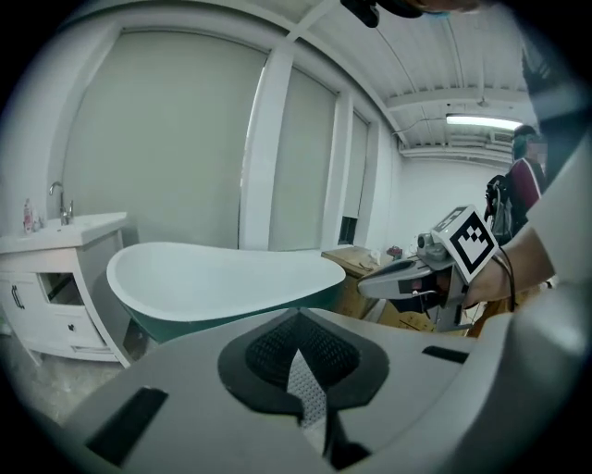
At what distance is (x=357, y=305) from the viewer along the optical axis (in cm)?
95.9

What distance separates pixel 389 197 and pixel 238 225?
8.945ft

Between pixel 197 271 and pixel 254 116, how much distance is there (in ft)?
4.05

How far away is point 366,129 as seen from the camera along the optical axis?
186.3 cm

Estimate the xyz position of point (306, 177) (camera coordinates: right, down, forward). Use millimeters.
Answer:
(112, -642, 1411)

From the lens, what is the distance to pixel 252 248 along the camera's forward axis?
1.10m

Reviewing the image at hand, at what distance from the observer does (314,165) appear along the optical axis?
142.7cm

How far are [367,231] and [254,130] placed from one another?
2035mm

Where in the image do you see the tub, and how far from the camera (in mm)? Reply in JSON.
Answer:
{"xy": [223, 273], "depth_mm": 838}

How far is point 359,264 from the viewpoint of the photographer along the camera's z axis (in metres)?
1.02

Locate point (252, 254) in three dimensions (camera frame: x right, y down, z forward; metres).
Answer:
(-0.331, 0.124, 1.019)

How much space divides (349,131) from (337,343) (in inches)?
77.46

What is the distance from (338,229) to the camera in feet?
5.34

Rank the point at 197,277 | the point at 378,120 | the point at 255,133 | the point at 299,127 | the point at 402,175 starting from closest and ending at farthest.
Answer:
the point at 197,277 → the point at 255,133 → the point at 299,127 → the point at 378,120 → the point at 402,175

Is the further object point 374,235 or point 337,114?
point 374,235

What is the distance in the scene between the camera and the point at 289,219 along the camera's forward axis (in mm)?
1413

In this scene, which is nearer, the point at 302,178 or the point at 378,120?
the point at 302,178

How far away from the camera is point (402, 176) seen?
2.64 meters
